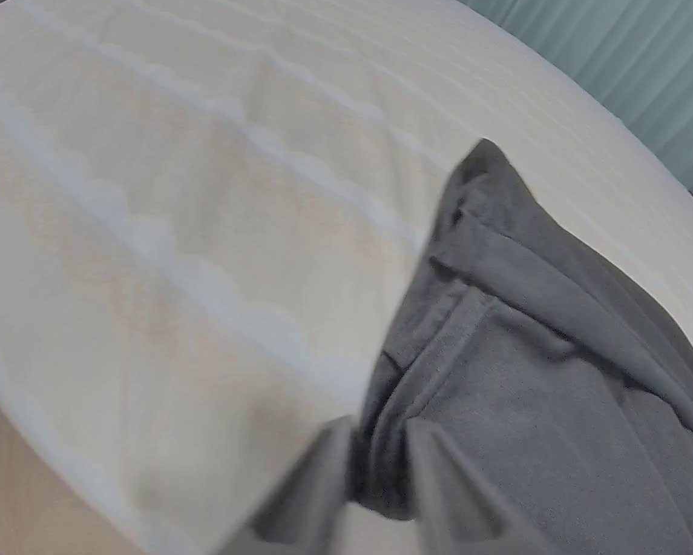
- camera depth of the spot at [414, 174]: 17 cm
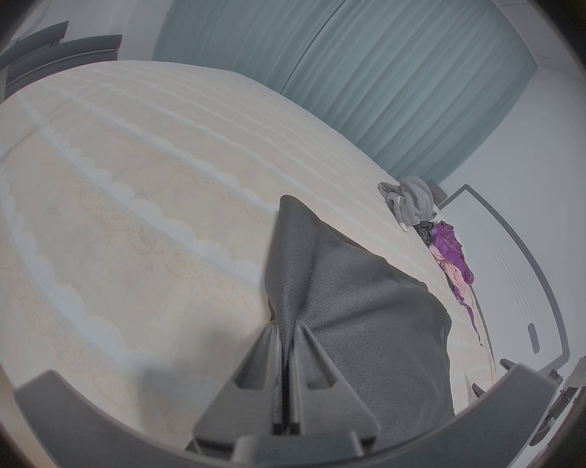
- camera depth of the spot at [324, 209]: 22 cm
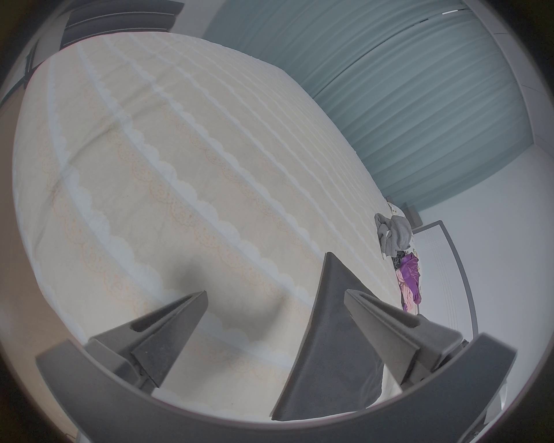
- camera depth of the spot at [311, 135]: 43 cm
